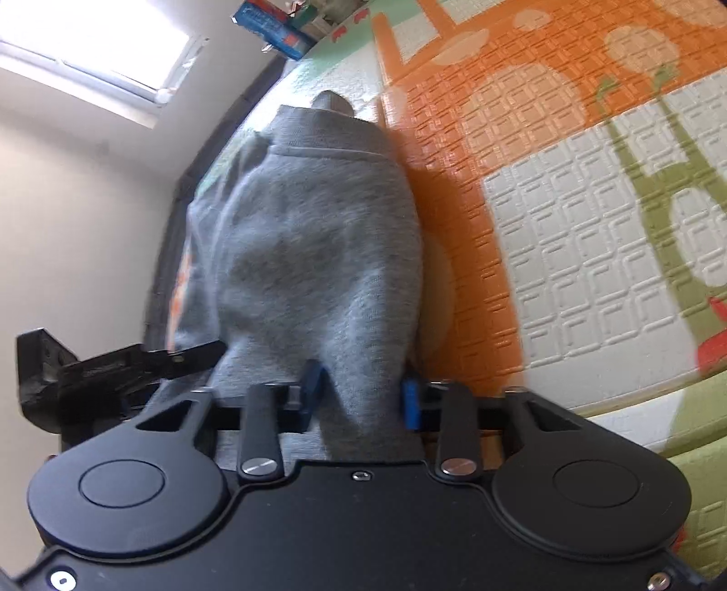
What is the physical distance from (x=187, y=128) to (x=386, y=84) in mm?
1511

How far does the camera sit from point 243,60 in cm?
107.9

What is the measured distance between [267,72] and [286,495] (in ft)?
4.733

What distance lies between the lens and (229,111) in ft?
4.162

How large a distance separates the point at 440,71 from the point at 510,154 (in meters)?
0.141

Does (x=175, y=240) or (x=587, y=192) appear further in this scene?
(x=175, y=240)

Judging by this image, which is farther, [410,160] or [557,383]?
[410,160]

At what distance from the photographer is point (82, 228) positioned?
1215 millimetres

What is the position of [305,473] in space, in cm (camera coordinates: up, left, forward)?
(-3.3, 1.1, 5.5)

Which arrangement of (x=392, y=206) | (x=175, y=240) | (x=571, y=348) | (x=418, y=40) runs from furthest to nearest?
(x=175, y=240) → (x=418, y=40) → (x=392, y=206) → (x=571, y=348)

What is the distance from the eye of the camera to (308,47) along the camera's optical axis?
0.511 m

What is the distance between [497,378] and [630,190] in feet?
0.397

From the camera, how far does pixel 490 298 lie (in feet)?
0.571

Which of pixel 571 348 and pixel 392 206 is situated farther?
pixel 392 206

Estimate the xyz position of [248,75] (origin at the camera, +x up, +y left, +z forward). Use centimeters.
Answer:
(90.5, 48.3, 114.5)

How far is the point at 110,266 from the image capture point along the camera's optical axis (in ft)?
4.220

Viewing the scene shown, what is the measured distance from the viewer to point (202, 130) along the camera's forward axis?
138.8 centimetres

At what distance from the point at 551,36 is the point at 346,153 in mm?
200

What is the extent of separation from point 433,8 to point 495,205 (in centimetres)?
32.1

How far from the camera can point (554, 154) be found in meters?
0.165

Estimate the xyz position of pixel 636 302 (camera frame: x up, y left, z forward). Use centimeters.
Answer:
(-0.4, -12.3, 11.7)

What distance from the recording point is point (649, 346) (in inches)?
4.26

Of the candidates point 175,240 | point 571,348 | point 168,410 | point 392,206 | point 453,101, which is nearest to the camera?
point 168,410
